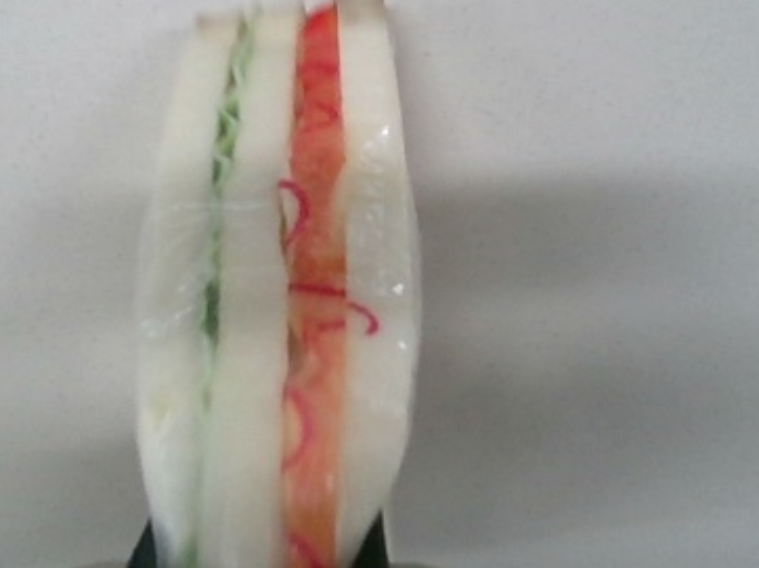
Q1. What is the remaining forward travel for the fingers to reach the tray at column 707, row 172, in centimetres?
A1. Approx. 6.9 cm.

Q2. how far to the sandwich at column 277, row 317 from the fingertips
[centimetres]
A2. Approx. 5.3 cm.

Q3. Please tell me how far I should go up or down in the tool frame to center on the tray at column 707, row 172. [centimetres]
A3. Up by 6.7 cm.

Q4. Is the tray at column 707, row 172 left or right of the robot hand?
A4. Right.

